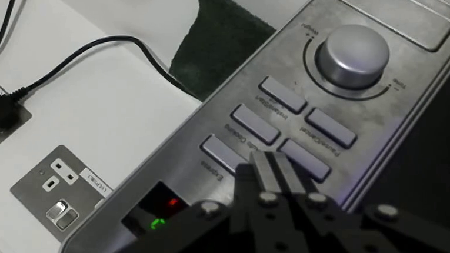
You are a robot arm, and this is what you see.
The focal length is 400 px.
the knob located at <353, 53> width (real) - 3.0 centimetres
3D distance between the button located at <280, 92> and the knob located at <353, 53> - 3.9 centimetres
